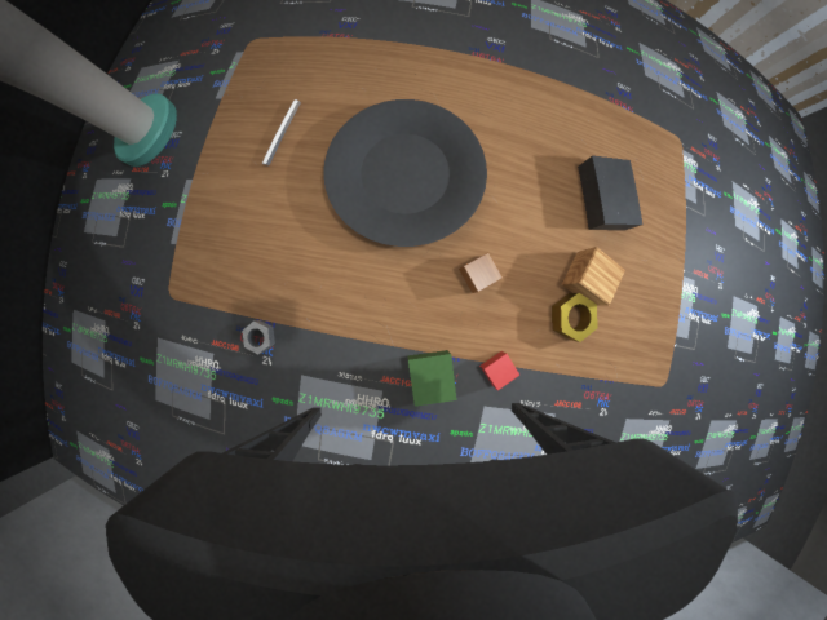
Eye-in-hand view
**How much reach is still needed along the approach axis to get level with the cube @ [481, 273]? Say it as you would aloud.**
One hundred ten millimetres

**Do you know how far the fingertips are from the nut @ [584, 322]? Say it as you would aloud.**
Two hundred six millimetres

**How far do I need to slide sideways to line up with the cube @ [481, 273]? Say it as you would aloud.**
Right: fifty-five millimetres

